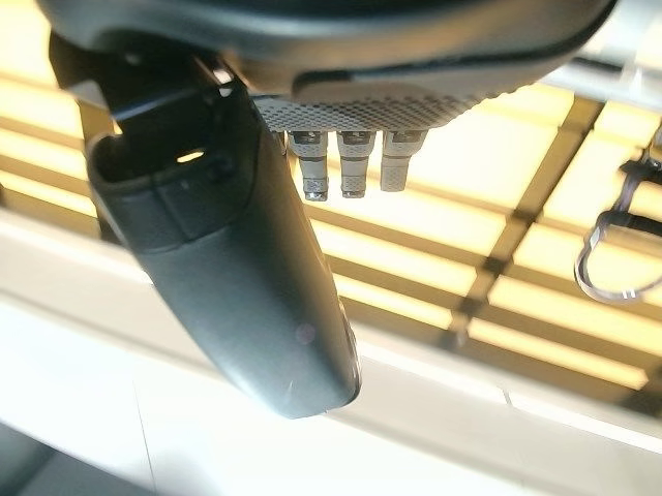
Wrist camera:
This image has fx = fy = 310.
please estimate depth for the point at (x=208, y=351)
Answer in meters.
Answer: 0.079
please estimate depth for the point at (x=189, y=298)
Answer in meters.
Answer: 0.066
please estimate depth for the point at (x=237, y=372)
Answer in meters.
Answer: 0.083
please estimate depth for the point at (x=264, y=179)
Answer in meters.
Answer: 0.063
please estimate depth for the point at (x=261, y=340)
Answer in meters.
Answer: 0.075
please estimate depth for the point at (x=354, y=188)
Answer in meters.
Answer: 0.196
